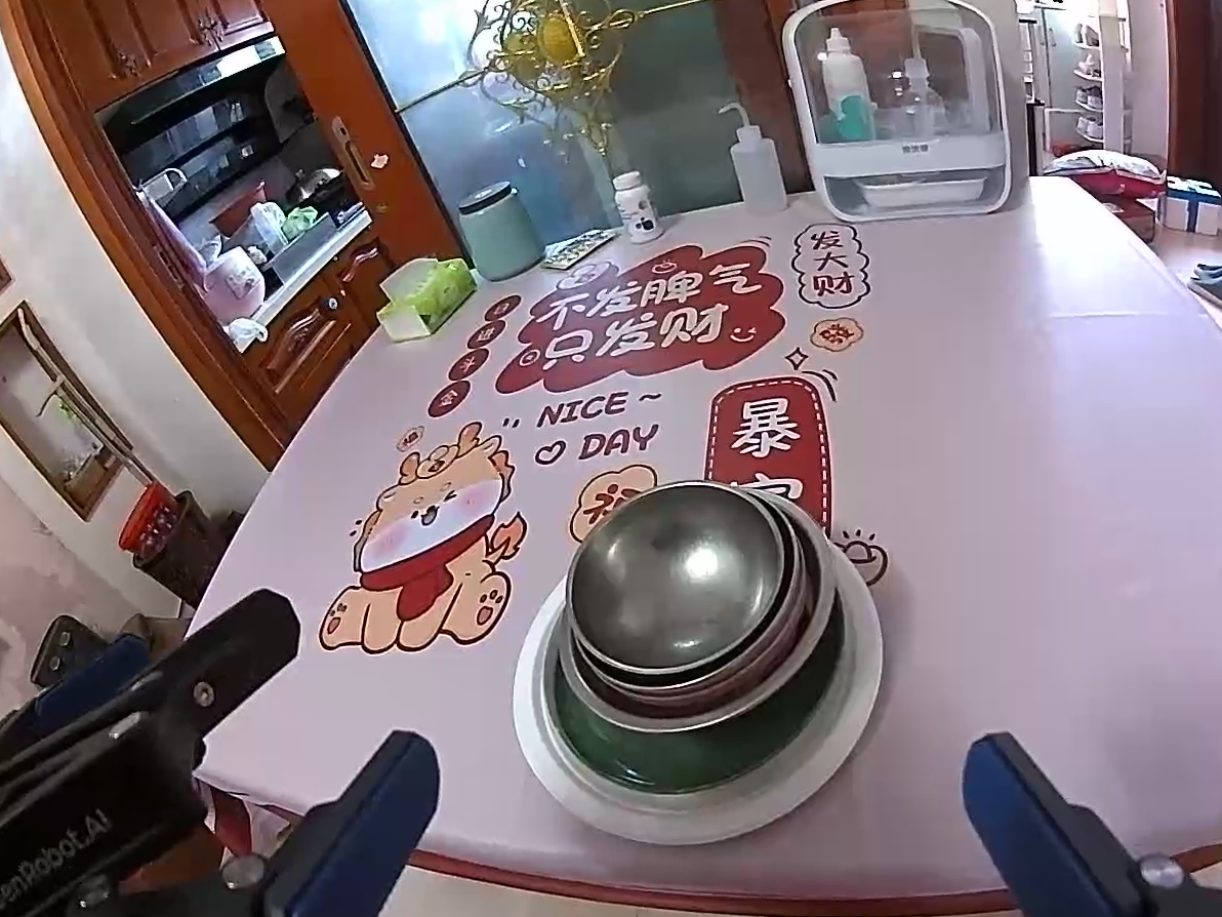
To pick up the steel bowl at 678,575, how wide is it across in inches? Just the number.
4.4
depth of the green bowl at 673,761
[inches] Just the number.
11.4
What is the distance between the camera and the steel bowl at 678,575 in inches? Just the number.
12.1
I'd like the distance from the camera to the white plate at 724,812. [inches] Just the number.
11.9
